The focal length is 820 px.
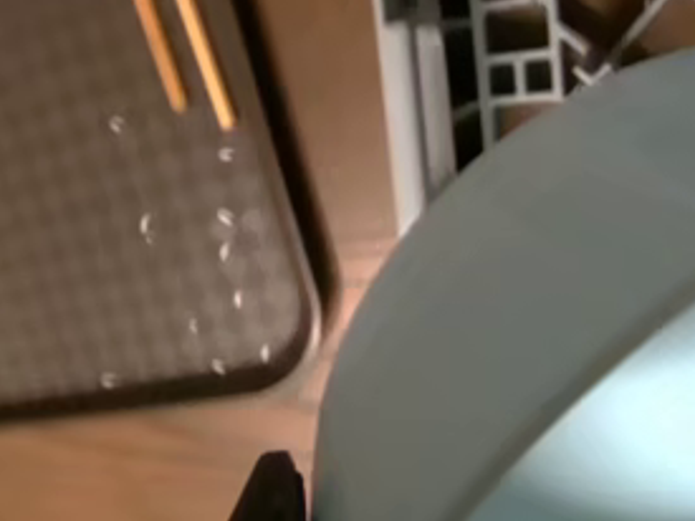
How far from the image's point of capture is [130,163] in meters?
0.392

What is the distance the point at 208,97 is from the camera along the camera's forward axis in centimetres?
36.8

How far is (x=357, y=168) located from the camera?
0.359m

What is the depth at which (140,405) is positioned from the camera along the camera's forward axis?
435mm

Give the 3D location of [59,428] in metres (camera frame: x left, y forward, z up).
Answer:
(0.161, 0.459, -0.093)

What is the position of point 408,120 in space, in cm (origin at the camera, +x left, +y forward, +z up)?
(-1.8, 24.7, 4.3)

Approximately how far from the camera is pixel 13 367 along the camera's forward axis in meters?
0.456

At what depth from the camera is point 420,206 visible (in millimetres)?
250

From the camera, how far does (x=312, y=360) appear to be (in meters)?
0.394

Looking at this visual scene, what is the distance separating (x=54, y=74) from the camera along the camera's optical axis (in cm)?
39.1

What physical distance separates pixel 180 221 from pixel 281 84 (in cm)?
8.5

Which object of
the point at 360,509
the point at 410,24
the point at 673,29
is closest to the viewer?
the point at 360,509

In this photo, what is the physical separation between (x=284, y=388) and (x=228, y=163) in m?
0.113

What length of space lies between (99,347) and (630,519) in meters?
0.338

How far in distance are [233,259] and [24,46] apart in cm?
14.7

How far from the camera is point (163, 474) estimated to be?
44.6cm

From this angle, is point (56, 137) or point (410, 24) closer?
point (410, 24)

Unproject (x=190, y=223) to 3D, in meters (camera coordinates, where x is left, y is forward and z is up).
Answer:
(0.075, 0.392, 0.018)

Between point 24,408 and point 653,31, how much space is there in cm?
37.6

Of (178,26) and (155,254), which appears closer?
(178,26)

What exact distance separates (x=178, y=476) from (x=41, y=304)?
11.7 cm

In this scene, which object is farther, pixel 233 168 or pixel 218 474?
pixel 218 474

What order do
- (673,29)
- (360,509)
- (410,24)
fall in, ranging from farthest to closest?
(673,29) → (410,24) → (360,509)
